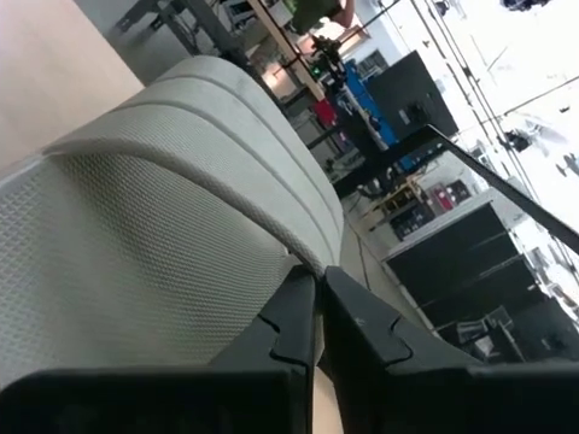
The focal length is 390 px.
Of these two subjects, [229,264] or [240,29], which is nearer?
[229,264]

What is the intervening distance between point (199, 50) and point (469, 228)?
4456 mm

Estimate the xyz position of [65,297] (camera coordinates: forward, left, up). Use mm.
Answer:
(105, 60, -22)

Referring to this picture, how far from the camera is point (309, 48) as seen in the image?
2.916 metres

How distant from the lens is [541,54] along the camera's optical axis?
436.1 centimetres

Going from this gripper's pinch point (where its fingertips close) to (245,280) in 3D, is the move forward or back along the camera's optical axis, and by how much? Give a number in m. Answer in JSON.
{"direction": "forward", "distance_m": 0.045}

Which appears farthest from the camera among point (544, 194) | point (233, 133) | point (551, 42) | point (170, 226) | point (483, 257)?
point (483, 257)

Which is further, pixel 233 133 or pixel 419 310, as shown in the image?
pixel 419 310

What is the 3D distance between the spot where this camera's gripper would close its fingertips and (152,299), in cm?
5.9

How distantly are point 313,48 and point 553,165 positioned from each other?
3724mm

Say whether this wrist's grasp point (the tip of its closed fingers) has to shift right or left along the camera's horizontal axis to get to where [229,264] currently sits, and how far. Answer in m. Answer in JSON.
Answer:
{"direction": "left", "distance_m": 0.033}

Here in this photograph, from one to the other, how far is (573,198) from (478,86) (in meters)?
1.831

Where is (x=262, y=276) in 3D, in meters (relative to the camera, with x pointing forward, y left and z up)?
(0.159, 0.011, -0.024)

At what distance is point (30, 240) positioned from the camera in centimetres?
10.1

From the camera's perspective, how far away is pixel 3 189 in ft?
0.308

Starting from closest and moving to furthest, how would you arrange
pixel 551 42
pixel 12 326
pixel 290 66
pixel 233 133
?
pixel 12 326 → pixel 233 133 → pixel 290 66 → pixel 551 42

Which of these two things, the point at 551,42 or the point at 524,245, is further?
the point at 524,245

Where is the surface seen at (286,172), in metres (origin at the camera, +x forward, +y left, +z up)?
(0.130, 0.001, 0.015)

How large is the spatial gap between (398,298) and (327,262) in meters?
5.554

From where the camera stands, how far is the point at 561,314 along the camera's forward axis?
372.9cm

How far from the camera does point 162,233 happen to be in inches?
5.44

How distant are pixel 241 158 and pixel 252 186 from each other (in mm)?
11

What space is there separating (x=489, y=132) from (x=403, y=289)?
2.496m

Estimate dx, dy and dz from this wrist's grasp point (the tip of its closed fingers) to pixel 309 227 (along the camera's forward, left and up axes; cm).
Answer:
(0.9, 0.4, 1.4)

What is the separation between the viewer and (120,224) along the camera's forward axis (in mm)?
128

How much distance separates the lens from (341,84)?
118.57 inches

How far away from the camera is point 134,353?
0.116m
